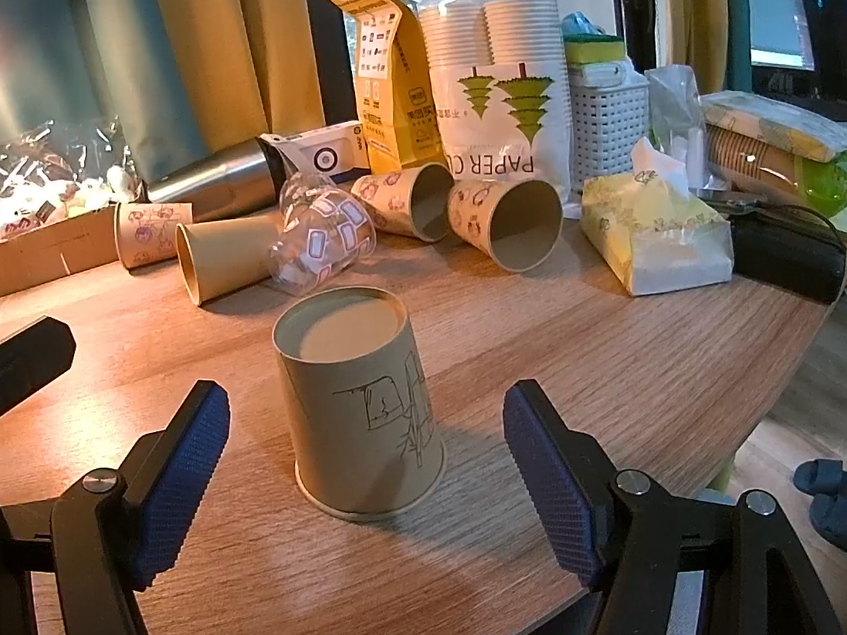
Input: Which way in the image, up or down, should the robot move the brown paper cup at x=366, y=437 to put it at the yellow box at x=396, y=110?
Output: up
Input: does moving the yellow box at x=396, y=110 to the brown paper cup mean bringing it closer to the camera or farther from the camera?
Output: closer
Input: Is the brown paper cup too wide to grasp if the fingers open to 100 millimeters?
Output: no
